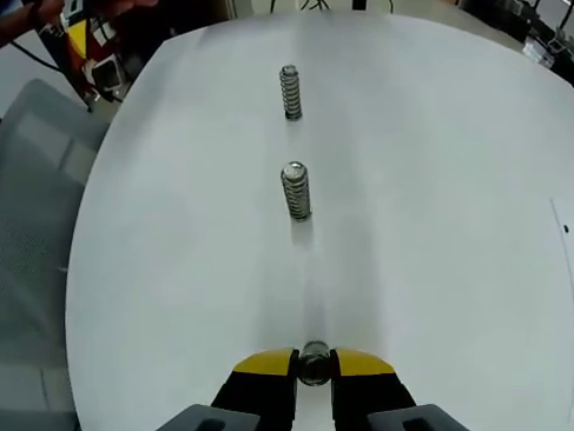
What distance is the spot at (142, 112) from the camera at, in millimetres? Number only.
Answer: 277
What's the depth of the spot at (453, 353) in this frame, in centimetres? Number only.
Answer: 13
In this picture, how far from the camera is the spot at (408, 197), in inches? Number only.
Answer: 7
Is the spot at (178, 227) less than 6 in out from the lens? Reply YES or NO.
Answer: NO
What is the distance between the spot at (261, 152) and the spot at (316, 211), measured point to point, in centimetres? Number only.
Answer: 8
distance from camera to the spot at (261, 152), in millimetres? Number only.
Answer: 217
